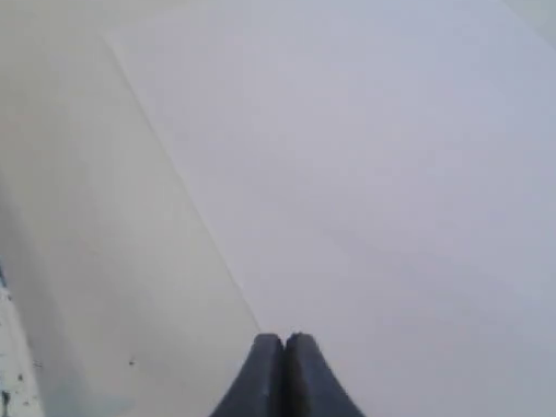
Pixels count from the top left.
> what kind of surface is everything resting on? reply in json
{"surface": "a pale, off-white flat surface with a few dark specks"}
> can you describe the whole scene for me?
a plain white sheet that looks like paper lies on a pale, off-white surface and fills much of the right side. a dark, pointed gripper pokes in from the bottom, and there are some dark specks and a bluish smudge toward the lower left.
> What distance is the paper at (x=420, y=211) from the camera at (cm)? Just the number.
24.9
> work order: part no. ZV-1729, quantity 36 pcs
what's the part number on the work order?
the part number is ZV-1729.
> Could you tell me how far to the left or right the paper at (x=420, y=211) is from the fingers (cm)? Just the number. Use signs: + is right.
+6.5
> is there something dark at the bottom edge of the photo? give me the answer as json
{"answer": "yes"}
